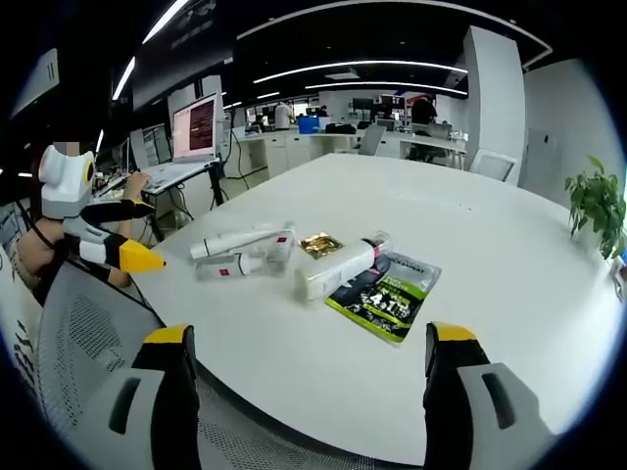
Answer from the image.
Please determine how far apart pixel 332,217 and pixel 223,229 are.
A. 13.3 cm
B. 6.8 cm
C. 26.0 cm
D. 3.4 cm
C. 26.0 cm

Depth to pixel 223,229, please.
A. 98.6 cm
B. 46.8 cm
B. 46.8 cm

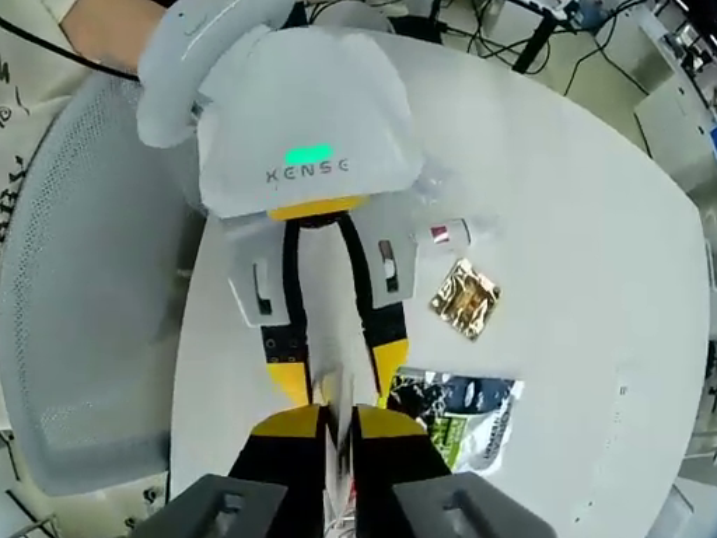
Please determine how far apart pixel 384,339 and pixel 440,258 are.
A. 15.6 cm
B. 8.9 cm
A. 15.6 cm

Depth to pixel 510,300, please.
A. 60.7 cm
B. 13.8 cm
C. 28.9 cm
C. 28.9 cm

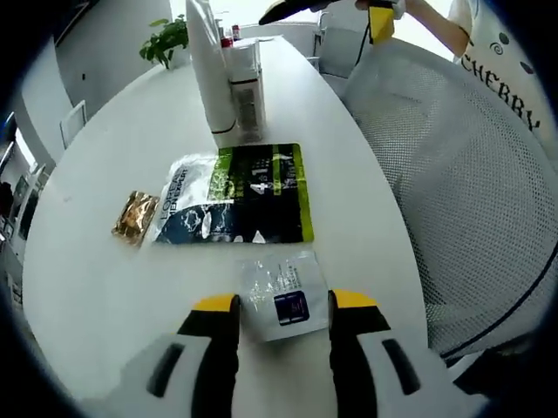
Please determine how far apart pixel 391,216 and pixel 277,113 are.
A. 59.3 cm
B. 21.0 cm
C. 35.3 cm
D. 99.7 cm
B. 21.0 cm

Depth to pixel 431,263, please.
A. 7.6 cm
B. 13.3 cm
B. 13.3 cm

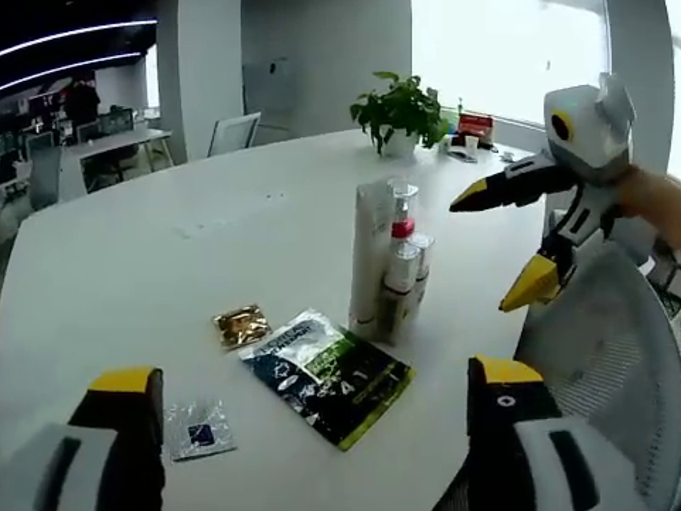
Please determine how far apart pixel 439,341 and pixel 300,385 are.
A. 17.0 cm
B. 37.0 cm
A. 17.0 cm

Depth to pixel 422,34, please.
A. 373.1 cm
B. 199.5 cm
B. 199.5 cm

